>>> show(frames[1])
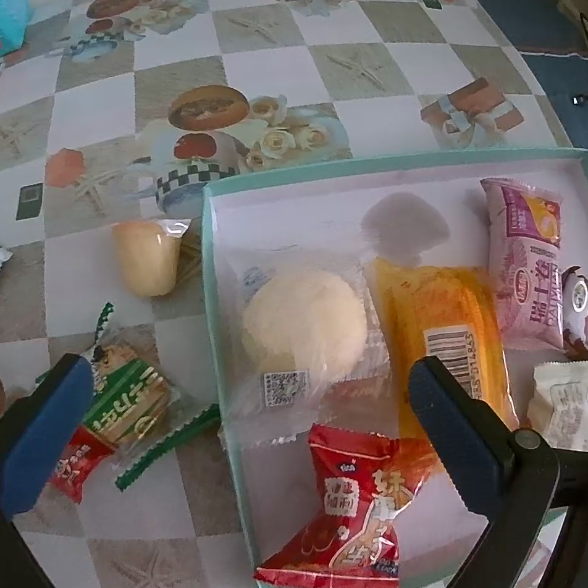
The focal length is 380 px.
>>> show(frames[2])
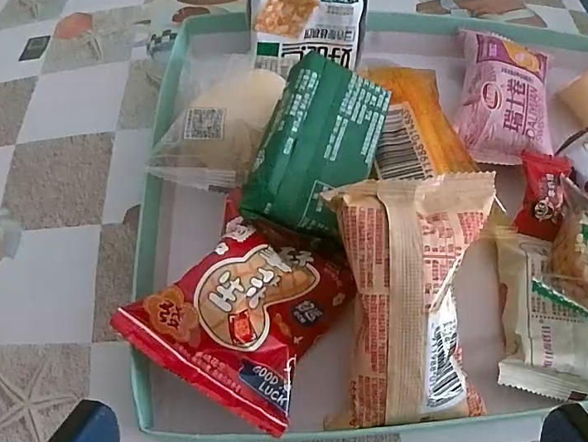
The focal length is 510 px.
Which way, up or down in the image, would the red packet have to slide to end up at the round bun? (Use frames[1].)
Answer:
Up.
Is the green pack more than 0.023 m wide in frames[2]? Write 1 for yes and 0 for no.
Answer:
1
